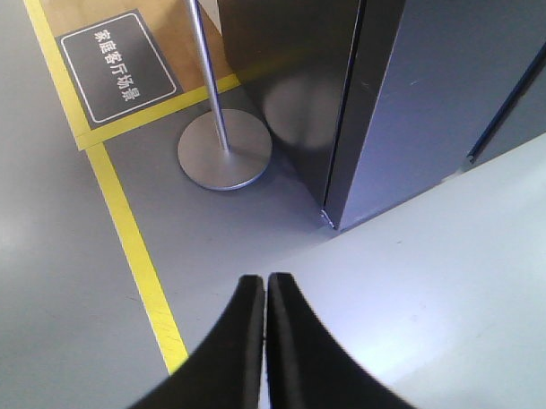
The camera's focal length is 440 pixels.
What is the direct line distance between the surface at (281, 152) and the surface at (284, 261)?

323 mm

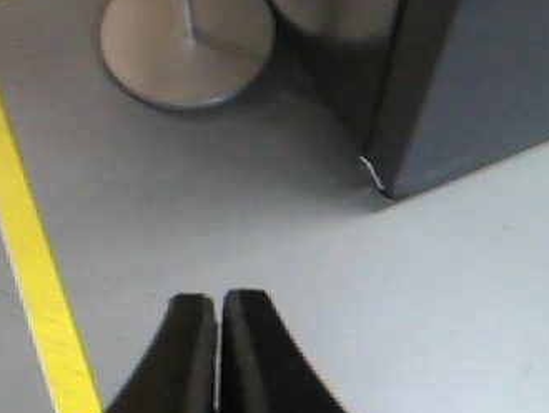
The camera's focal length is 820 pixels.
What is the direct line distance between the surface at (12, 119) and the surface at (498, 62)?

716 mm

